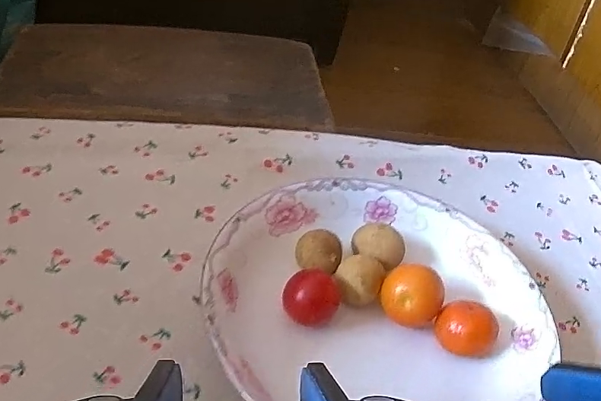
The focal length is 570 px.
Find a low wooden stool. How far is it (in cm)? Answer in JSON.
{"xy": [58, 71], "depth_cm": 43.3}
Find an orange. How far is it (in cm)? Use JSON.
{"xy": [413, 291], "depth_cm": 27.5}
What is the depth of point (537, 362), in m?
0.26
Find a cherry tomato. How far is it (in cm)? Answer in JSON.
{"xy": [312, 294], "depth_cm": 27.3}
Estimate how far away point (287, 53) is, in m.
0.50
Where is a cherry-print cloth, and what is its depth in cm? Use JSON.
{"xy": [20, 267], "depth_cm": 28.8}
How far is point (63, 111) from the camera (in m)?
0.39
